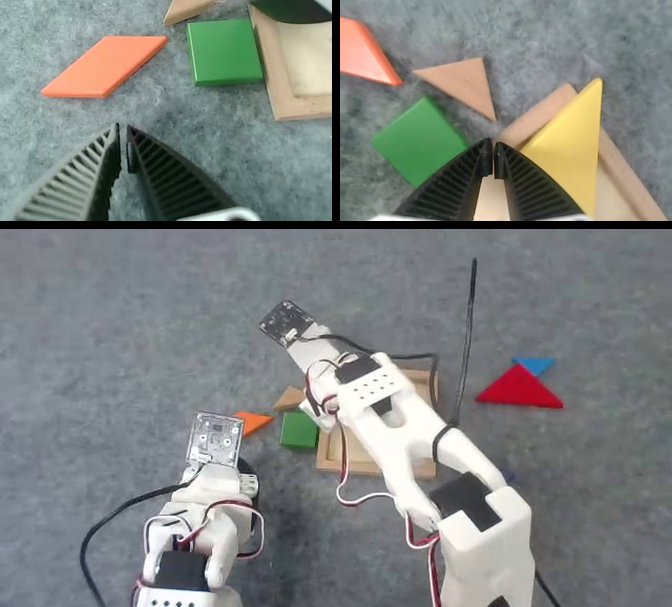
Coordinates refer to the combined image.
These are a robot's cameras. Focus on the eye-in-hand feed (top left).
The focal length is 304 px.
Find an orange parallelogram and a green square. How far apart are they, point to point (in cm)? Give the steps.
Orange parallelogram: at (105, 65), depth ~ 15.7 cm
Green square: at (224, 51), depth ~ 15.4 cm
Difference across the image ~ 6.1 cm
Depth difference = 15.7 - 15.4 = 0.3 cm
Distance = sqrt(difference across the image**2 + depth difference**2) = sqrt(6.1**2 + 0.3**2) = 6.1 cm
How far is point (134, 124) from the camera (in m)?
0.153
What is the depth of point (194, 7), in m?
0.170
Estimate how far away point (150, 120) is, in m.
0.153
